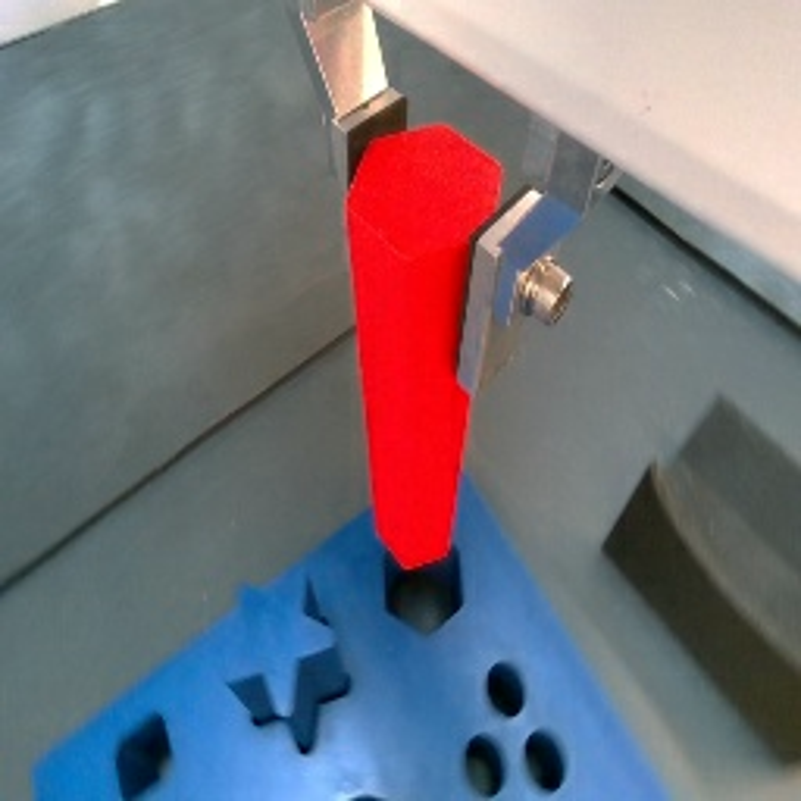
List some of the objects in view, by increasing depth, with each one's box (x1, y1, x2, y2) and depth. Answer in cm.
- blue star block: [228, 576, 350, 754], 18.5 cm
- blue board with holes: [34, 479, 666, 801], 22.9 cm
- dark gray curved block: [604, 400, 801, 760], 30.2 cm

